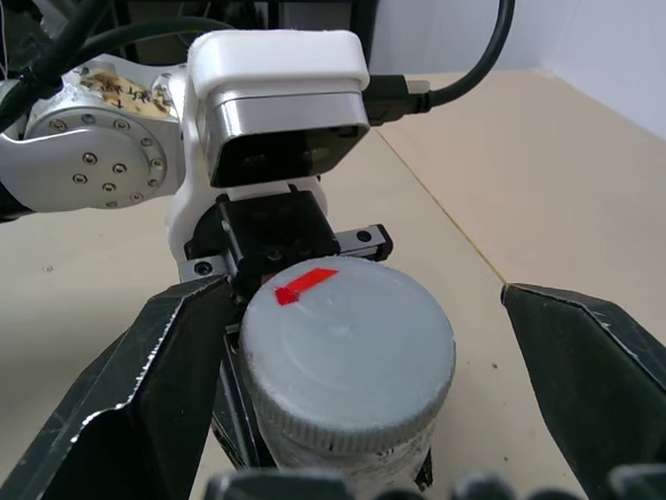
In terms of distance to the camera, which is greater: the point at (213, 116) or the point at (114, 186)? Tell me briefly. The point at (114, 186), by depth.
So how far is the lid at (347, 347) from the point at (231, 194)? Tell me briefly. Best guess: 8.3 centimetres.
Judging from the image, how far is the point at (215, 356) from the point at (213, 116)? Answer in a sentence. My estimate is 5.8 centimetres.
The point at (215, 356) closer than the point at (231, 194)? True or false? True
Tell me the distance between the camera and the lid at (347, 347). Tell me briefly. 9.3 centimetres or so.
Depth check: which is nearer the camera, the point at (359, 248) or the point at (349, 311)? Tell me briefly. The point at (349, 311), by the look of it.
